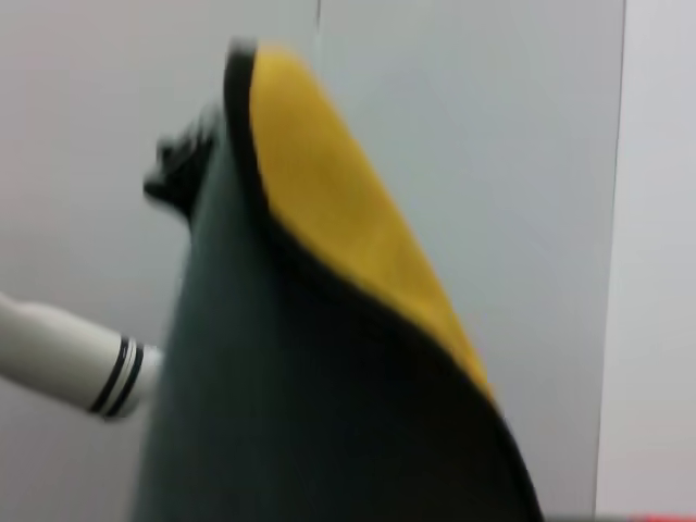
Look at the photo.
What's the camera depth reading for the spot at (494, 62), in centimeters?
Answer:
89.1
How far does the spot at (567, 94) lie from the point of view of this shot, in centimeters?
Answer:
92.1
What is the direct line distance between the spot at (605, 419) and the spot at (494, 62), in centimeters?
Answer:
50.6
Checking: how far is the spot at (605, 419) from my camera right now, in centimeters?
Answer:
90.1
